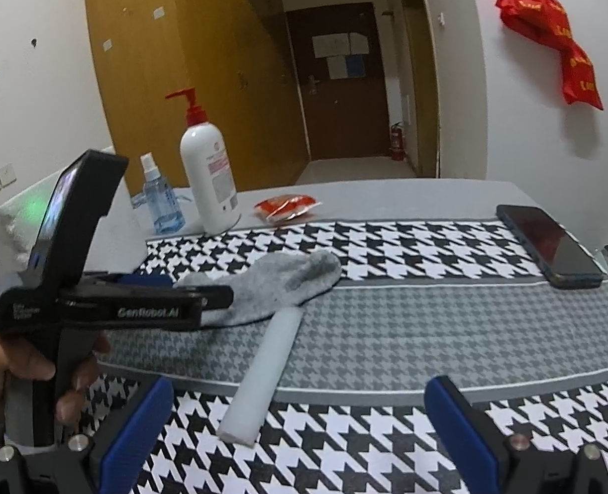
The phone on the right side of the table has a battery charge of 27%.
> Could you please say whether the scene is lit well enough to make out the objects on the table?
Yes, the indoor lighting is bright enough to make out the objects on the table clearly.
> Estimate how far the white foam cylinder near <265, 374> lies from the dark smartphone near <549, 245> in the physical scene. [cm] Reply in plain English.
A straight line from the dark smartphone near <549, 245> to the white foam cylinder near <265, 374> would be 30.8 centimetres long.
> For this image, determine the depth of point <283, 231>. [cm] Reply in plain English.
Point <283, 231> lies at roughly 37.4 centimetres from the camera.
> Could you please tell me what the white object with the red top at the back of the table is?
It is a white pump bottle with a red pump top.
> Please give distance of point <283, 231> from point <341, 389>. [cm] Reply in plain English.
The distance separating point <283, 231> and point <341, 389> is roughly 23.6 centimetres.
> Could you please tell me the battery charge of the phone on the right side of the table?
27%
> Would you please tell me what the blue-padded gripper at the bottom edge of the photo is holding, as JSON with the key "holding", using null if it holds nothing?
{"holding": null}
